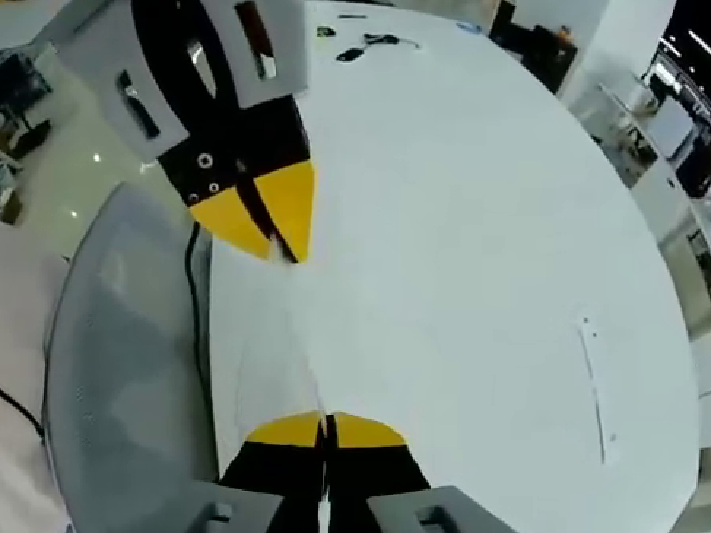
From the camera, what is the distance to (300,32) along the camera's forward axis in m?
0.065

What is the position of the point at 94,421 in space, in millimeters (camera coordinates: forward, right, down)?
(174, -229, 143)

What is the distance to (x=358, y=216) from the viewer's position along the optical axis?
1.496 ft

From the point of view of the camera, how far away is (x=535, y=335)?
0.409 m

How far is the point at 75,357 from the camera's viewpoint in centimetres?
18.6

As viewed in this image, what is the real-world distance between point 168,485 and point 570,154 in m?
1.100

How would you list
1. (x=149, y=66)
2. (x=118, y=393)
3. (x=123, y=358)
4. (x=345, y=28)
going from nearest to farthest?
(x=149, y=66)
(x=118, y=393)
(x=123, y=358)
(x=345, y=28)

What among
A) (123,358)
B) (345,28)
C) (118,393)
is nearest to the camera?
(118,393)

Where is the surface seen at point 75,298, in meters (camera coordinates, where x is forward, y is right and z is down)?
(0.204, -0.269, 0.033)

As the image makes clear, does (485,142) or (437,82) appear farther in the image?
(437,82)

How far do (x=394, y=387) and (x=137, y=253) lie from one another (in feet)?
1.140

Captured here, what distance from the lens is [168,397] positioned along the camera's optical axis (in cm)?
27.3

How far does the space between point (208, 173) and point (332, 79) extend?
70.4 cm

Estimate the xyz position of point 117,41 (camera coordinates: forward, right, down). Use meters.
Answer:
(0.052, -0.069, -0.068)

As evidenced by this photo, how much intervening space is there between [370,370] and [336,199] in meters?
0.258

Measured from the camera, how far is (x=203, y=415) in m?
0.307

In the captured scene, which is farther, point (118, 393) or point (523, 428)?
point (523, 428)

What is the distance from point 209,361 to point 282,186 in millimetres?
334

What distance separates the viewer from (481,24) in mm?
3077

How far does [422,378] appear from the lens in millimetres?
357

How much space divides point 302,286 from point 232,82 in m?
0.329

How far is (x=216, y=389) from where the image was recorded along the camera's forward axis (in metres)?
0.310

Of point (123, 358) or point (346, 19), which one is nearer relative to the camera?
point (123, 358)
